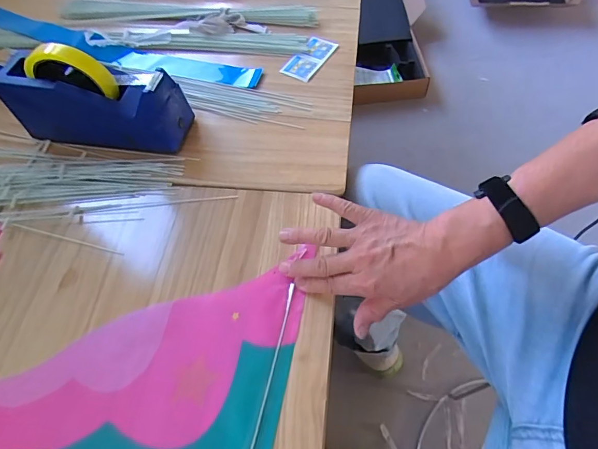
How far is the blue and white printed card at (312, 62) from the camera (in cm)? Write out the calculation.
Edge pixels: (326, 39), (292, 78)
Real size: about 8.0 cm
Size in pixels = sqrt((326 - 292)^2 + (78 - 39)^2) = 52 px
Focal length: about 410 px
Depth = focal length * real size / size in pixels = 410 * 8.0 / 52 = 63.1 cm
